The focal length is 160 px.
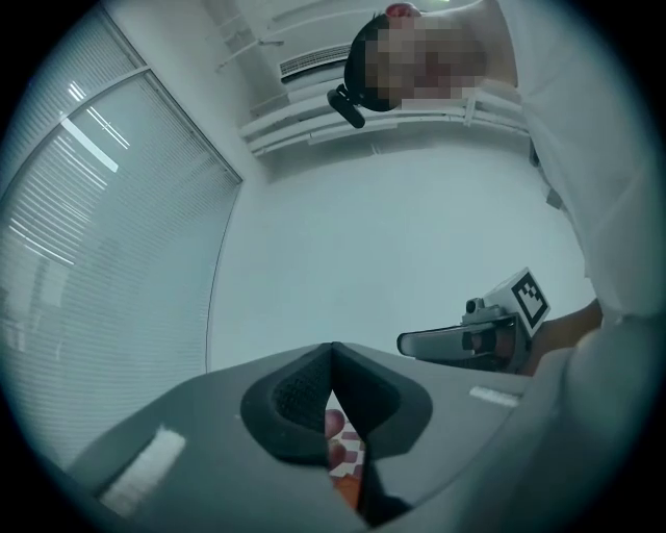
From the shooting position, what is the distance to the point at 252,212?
1.180m

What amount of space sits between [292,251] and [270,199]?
2.190 feet

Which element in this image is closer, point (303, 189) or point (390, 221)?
point (390, 221)

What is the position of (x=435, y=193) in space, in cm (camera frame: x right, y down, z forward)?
(72.6, -51.8, 94.7)

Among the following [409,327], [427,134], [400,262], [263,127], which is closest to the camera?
[409,327]

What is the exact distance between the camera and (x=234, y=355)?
2.563 ft

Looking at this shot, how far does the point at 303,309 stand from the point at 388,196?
0.951 m

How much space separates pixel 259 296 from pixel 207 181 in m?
0.822

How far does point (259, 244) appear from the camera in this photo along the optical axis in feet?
3.790

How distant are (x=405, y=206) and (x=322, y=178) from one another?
74.8cm

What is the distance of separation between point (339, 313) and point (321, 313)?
10.7 centimetres

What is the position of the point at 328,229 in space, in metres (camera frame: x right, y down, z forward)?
(-0.036, -0.244, 1.042)

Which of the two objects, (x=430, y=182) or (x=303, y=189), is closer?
(x=430, y=182)

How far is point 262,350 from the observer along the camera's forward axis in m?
0.830

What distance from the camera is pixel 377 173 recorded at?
1137 millimetres

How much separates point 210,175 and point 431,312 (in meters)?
1.540

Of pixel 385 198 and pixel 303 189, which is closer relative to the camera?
pixel 385 198

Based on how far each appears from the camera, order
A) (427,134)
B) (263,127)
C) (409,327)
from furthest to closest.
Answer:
(427,134)
(263,127)
(409,327)

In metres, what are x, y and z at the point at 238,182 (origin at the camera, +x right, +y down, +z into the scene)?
(-0.752, -0.658, 1.049)

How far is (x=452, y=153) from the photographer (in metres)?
1.048

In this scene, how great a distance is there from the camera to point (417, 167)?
1070 millimetres

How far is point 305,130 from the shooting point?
41.58 inches

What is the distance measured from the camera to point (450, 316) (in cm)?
67.7
